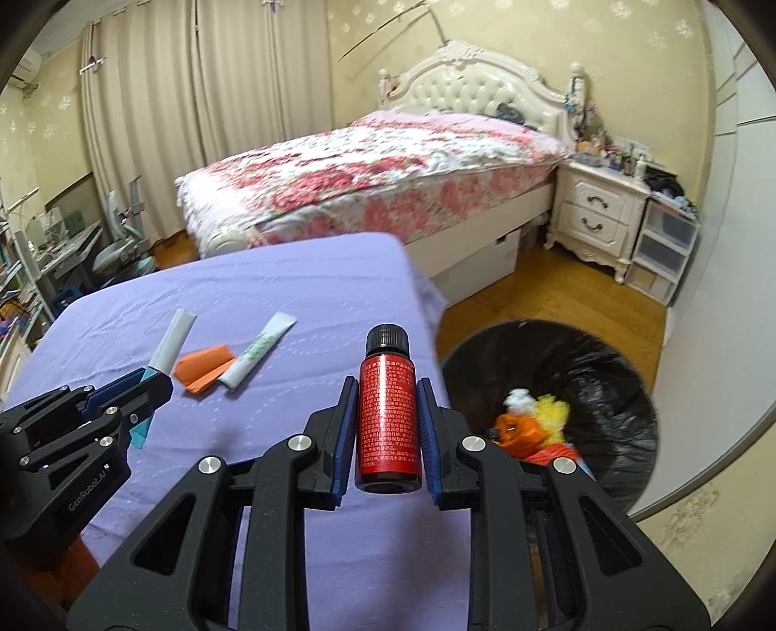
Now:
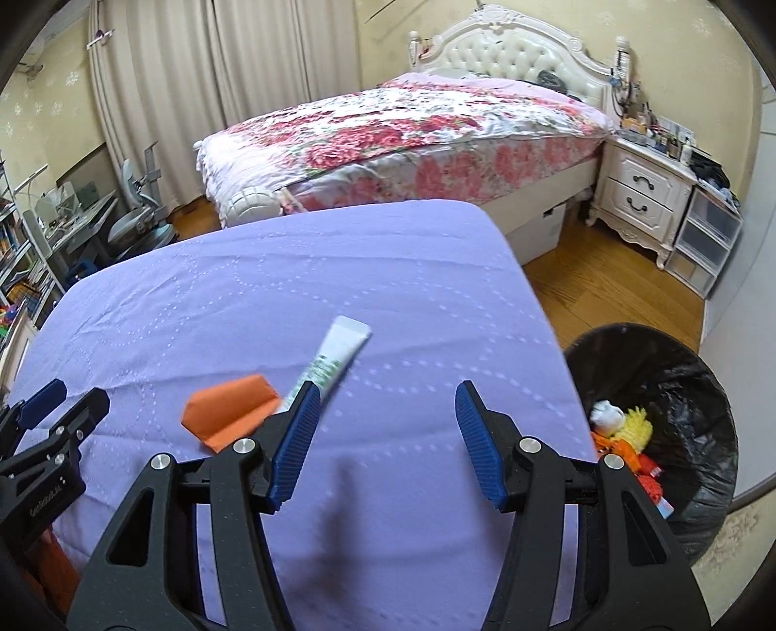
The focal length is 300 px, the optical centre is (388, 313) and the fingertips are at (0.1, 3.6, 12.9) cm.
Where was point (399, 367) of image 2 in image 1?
[310, 339]
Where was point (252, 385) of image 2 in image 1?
[219, 351]
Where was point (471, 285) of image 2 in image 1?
[368, 290]
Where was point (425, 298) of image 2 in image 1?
[335, 299]
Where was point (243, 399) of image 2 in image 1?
[213, 359]
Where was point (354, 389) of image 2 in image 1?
[280, 354]
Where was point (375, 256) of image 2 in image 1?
[308, 275]
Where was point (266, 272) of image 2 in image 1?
[235, 288]
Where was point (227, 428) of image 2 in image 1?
[202, 377]
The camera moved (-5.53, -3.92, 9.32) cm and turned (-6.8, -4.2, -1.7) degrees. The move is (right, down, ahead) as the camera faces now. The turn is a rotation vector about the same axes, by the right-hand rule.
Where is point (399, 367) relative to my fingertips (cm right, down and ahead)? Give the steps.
Same point in image 1: (310, 339)
Lens distortion: small
Without the rotation = (310, 339) rotated by (6.8, 4.2, 1.7) degrees = (333, 301)
Disparity in x = 333 - 399 = -66 px
Pixels from centre = 333 - 388 = -55 px
Depth = (focal length * move right - pixels from centre * move ahead) / disparity = (300 * (-5.53) - (-55) * 9.32) / (-66) = (-1659 - (-512.6)) / (-66) = -1146.4 / (-66) = 17.4 cm
Right of the camera = (x - centre x) * depth / focal length = (399 - 388) * 17.4 / 300 = 0.6 cm
Down from the camera = (y - centre y) * depth / focal length = (367 - 313) * 17.4 / 300 = 3.1 cm
From the fingertips = (right, down, depth) - fingertips = (0.6, 3.1, 17.4) - (0.1, 3.6, 12.9) = (0.5, -0.5, 4.5) cm
Between the fingers? no
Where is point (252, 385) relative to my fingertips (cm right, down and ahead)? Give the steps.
Same point in image 1: (219, 351)
Lens distortion: significant, but it mostly cancels in the depth
Without the rotation = (219, 351) rotated by (6.8, 4.2, 1.7) degrees = (247, 310)
Disparity in y = 310 - 385 = -75 px
Pixels from centre = 310 - 313 = -3 px
Depth = (focal length * move down - pixels from centre * move ahead) / disparity = (300 * (-3.92) - (-3) * 9.32) / (-75) = (-1176 - (-27.96)) / (-75) = -1148.04 / (-75) = 15.3 cm
Right of the camera ≈ -7.7 cm
Down from the camera ≈ 4.0 cm
From the fingertips = (right, down, depth) - fingertips = (-7.7, 4.0, 15.3) - (0.1, 3.6, 12.9) = (-7.8, 0.4, 2.4) cm
Between the fingers? no
